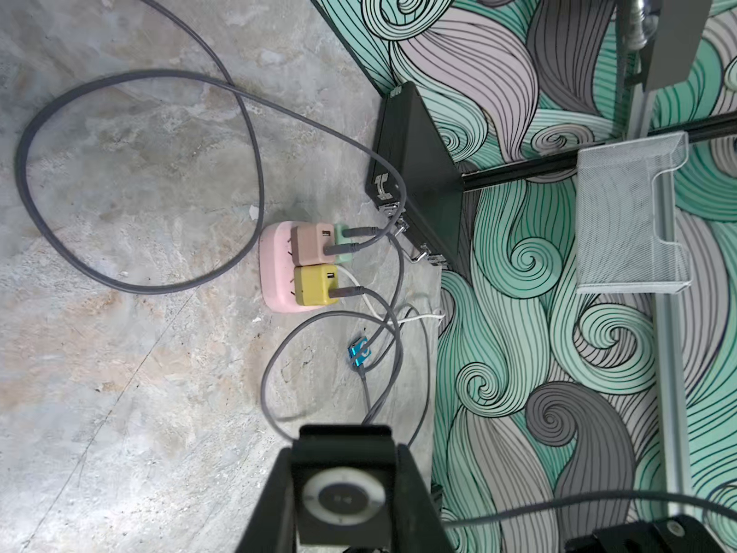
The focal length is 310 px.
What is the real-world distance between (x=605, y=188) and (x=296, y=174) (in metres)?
0.601

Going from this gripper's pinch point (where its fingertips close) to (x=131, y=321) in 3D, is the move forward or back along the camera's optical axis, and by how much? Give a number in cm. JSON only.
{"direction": "forward", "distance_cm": 14.0}

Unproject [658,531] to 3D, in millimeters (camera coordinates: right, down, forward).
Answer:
(157, 130, 179)

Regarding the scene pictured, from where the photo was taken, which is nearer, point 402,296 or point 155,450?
point 155,450

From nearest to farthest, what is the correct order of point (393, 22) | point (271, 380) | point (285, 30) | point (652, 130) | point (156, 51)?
1. point (156, 51)
2. point (271, 380)
3. point (285, 30)
4. point (393, 22)
5. point (652, 130)

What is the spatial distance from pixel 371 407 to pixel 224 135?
415mm

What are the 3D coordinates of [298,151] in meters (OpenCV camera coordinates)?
(-0.094, -0.153, 0.403)

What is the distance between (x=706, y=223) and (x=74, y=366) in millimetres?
941

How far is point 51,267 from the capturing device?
0.197 m

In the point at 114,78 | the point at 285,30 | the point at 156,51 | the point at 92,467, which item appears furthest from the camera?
the point at 285,30

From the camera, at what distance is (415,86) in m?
0.557

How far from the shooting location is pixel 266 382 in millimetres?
341

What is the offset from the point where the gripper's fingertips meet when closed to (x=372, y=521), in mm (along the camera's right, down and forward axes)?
(9, -4, -29)

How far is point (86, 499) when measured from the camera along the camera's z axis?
20.5 centimetres

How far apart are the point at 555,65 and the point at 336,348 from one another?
579mm

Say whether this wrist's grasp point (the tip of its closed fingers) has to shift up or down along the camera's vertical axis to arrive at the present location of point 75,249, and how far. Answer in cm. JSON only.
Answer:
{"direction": "up", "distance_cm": 7.1}

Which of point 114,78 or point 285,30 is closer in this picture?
point 114,78

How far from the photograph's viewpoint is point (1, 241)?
178mm

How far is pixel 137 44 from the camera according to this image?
0.827ft

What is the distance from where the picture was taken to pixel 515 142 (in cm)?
74.6

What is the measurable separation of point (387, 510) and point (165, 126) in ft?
1.060

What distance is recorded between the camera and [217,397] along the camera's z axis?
0.292 m

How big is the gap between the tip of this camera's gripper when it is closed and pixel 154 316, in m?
0.235

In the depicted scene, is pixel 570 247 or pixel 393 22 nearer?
pixel 393 22

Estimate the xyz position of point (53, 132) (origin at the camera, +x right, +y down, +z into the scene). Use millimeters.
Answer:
(-223, -96, 202)

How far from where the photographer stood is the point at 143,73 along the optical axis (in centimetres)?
25.2

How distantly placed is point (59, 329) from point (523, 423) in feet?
2.584
